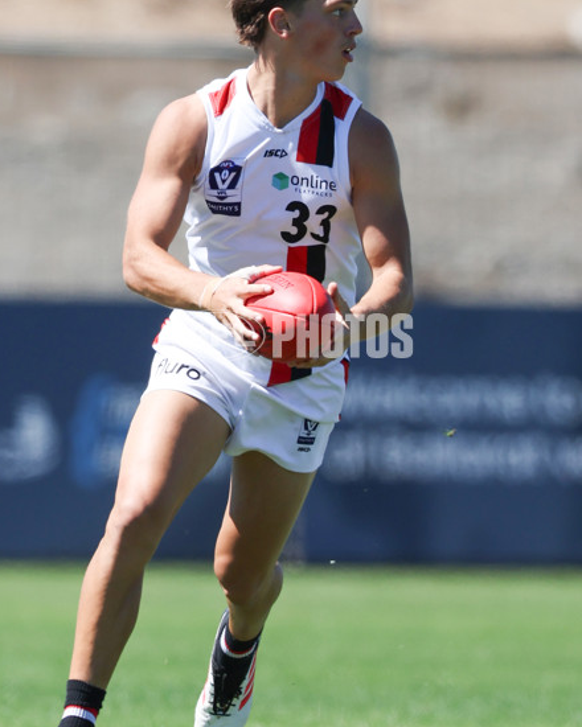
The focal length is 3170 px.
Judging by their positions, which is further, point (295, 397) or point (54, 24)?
point (54, 24)

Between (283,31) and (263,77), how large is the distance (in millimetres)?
263

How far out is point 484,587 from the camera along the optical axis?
972 inches

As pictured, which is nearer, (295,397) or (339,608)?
(295,397)

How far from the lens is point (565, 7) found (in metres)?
51.5

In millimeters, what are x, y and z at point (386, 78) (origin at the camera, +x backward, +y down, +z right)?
(-40281, -3628, 1221)

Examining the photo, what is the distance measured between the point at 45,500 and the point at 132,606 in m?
16.3

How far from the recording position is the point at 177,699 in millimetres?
14624

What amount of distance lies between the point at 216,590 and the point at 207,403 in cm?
1394

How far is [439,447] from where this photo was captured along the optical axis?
84.4ft

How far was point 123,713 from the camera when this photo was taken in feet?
45.3

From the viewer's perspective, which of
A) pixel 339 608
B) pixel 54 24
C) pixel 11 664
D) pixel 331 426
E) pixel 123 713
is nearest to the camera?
pixel 331 426

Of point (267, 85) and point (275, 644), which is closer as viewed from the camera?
point (267, 85)

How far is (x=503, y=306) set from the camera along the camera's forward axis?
26355mm

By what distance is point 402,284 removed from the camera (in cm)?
1014

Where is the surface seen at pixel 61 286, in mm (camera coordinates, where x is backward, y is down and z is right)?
(-35027, -856, -2539)

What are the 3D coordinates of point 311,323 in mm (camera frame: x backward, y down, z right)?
(-9218, -117, 60)

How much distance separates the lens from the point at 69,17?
49895mm

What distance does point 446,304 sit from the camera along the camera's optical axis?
2629cm

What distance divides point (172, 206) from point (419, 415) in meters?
15.9

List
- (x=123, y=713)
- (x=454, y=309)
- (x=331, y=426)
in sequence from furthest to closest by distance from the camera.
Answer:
(x=454, y=309) > (x=123, y=713) > (x=331, y=426)

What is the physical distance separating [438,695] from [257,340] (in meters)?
6.26

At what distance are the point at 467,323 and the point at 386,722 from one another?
13.0 meters
